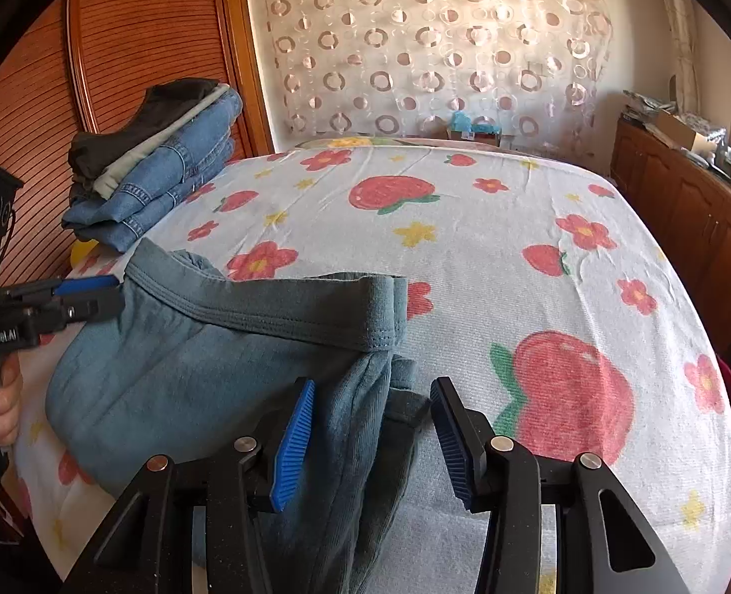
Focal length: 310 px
Which is farther from the spot the photo was taken from, the point at x=619, y=179 or the strawberry-print bedspread near x=475, y=227? Answer in JSON.
Answer: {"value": "point at x=619, y=179"}
How much farther from the camera is the point at x=316, y=217 than the point at x=373, y=297 (centimetres)? Roughly is fine. Answer in JSON.
Answer: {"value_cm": 13}
Pick the farther one: the point at x=444, y=222 or the point at x=470, y=540. Answer in JSON.
Answer: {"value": "point at x=444, y=222"}
depth from camera for the point at x=421, y=350
Report lengths in centimetres. Roughly is fine. Answer in JSON.
Answer: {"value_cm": 15}
Where along the depth axis is the point at x=553, y=301, counting from the camera (centimetres)? Roughly is fine. Answer in JSON.
Answer: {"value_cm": 16}
If you stretched a string from the point at x=553, y=301 straight to the strawberry-print bedspread near x=475, y=227, how long would it be (centimetres)? Roughly is fine. Answer in JSON.
Answer: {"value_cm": 9}
How far apart, point to point, are the point at x=421, y=350 and the point at x=619, y=179 (centimetres)? Roughly is fine. Answer in JSON.
Answer: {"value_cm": 212}
